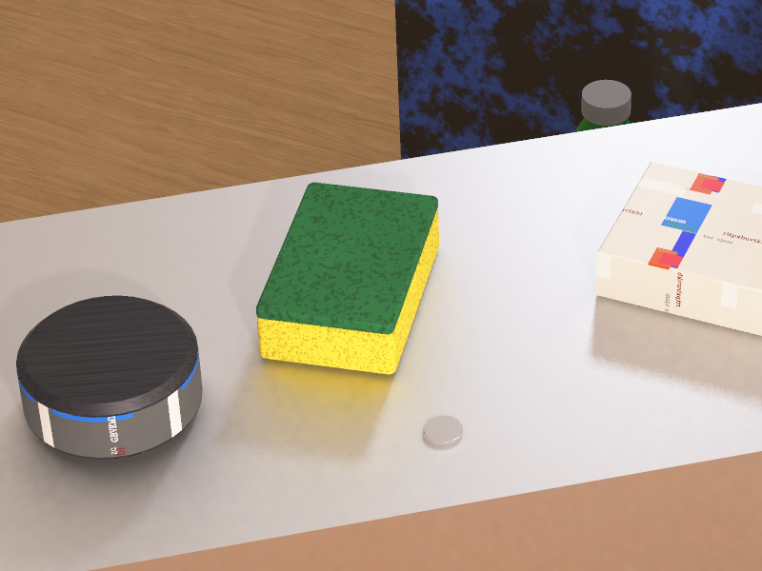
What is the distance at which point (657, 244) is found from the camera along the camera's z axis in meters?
1.23

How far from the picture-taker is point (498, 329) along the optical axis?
122.9 cm

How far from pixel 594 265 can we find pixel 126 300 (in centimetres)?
23.8

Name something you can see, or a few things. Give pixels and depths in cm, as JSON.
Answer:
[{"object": "coin", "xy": [443, 430], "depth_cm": 117.1}]

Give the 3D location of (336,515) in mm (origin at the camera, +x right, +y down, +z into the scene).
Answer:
(-20, 104, 1133)

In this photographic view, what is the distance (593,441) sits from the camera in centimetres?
116.5

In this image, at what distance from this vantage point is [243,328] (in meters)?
1.24

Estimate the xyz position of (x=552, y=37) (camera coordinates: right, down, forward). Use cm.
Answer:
(13.3, -19.2, 194.9)

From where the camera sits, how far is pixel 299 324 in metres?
1.20

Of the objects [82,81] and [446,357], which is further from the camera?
[82,81]

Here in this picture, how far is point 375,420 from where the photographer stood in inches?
46.51

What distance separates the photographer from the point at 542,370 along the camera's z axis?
1204mm

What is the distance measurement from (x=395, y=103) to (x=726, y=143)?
1.93 metres

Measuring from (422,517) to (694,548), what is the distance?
141 millimetres

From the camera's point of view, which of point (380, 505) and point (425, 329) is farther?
point (425, 329)

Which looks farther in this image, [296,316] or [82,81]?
[82,81]

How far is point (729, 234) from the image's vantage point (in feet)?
4.05

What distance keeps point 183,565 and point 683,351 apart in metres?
0.27
